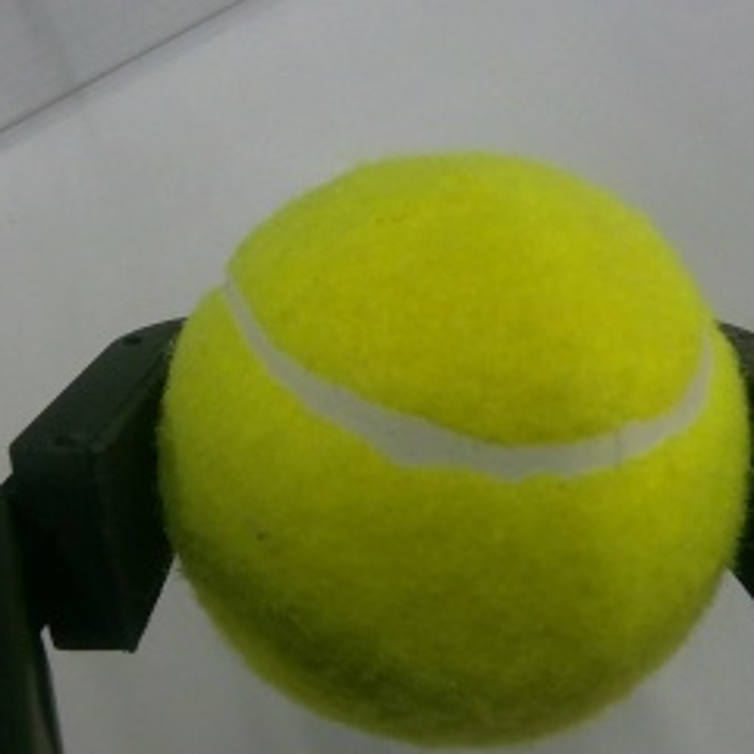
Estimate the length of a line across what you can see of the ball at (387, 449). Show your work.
Real span: about 6.5 cm
Endpoints: (158, 449), (749, 449)
Span in the image = 749 - 158 = 591 px
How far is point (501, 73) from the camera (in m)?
0.200
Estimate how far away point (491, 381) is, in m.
0.062
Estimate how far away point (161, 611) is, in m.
0.176
